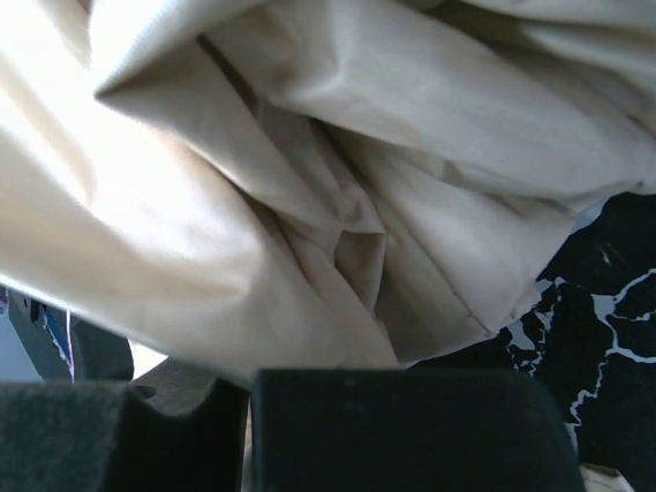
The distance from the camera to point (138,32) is 2.4 inches.
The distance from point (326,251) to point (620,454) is 2.6 inches.
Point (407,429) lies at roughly 1.3 inches from the camera.
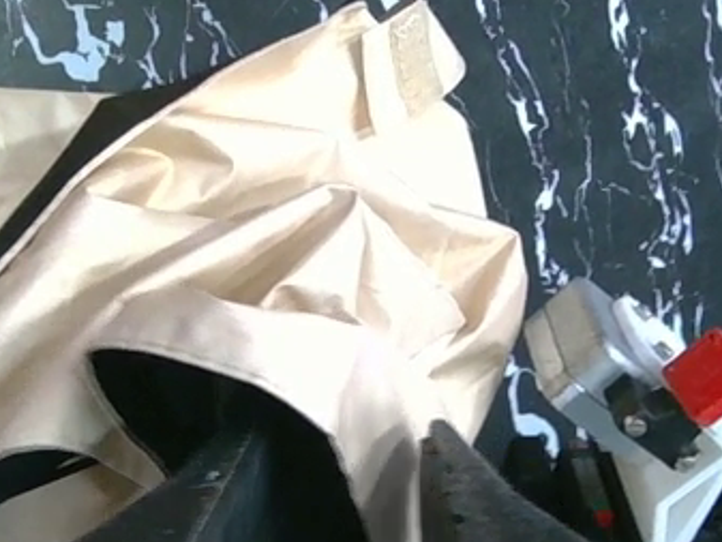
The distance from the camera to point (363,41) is 10.0 inches.
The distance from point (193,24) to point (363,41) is 2.9 inches.
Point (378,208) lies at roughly 8.4 inches from the camera.
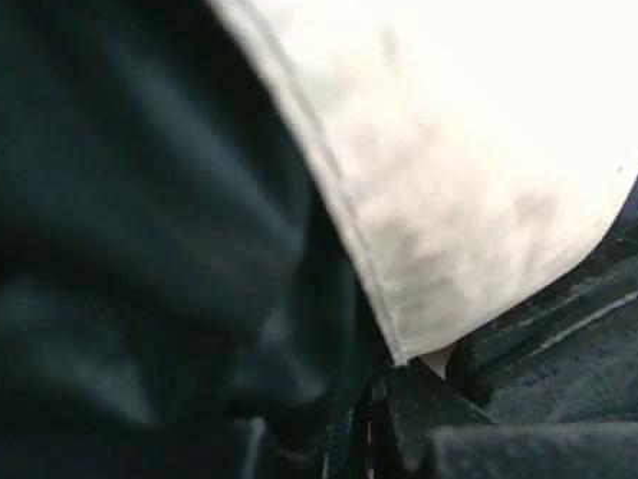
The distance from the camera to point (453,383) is 3.7 inches.
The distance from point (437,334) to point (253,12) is 2.1 inches.
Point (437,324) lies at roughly 3.6 inches from the camera.
